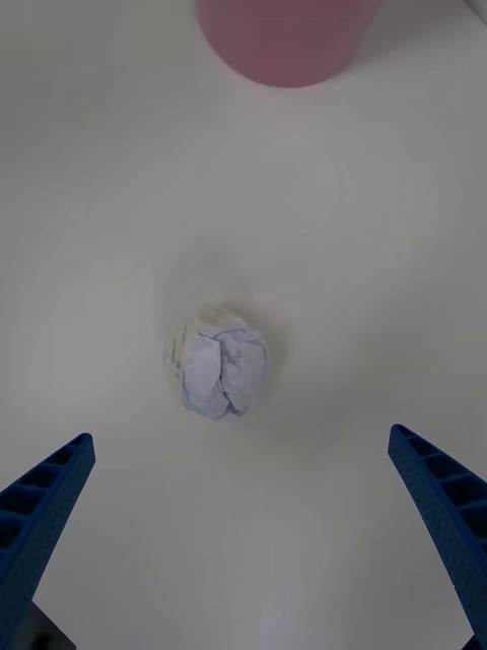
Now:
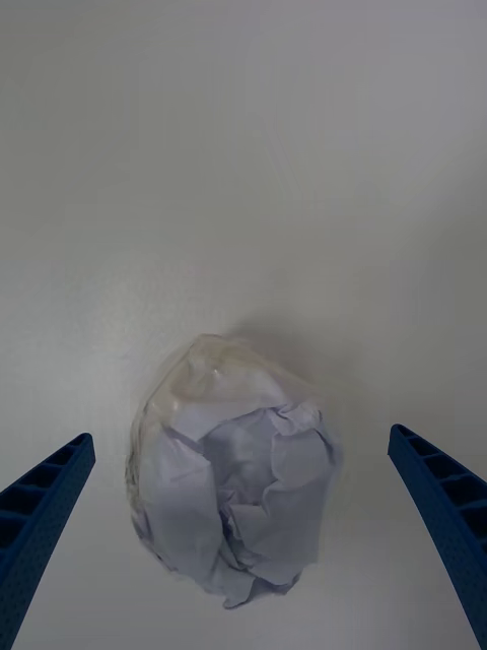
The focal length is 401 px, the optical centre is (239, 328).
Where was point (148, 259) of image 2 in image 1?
[174, 264]
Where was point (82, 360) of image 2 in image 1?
[129, 316]
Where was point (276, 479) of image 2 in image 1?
[242, 356]
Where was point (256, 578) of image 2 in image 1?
[229, 402]
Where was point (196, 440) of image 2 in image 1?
[210, 337]
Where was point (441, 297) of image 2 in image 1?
[326, 300]
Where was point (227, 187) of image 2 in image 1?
[221, 231]
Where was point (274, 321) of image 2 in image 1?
[239, 305]
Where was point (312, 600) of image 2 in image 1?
[248, 462]
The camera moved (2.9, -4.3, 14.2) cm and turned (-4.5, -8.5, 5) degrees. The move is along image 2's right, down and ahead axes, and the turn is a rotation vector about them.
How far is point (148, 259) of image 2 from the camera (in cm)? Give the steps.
Match in image 1: (174, 264)
Lens distortion: small
Without the rotation = (174, 264) rotated by (4.5, 8.5, -5) degrees = (227, 236)
Parallax in x = 227 - 148 = 79 px
Pixels from centre = 227 - 239 = -12 px
Depth = (focal length * move right - pixels from centre * move ahead) / parallax = (401 * 2.9 - (-12) * 14.2) / 79 = (1162.9 - (-170.4)) / 79 = 1333.3 / 79 = 16.9 cm
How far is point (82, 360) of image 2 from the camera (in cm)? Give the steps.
Match in image 1: (129, 316)
Lens distortion: small
Without the rotation = (129, 316) rotated by (4.5, 8.5, -5) degrees = (189, 292)
Parallax in x = 189 - 82 = 107 px
Pixels from centre = 189 - 239 = -50 px
Depth = (focal length * move right - pixels from centre * move ahead) / parallax = (401 * 2.9 - (-50) * 14.2) / 107 = (1162.9 - (-710)) / 107 = 1872.9 / 107 = 17.5 cm
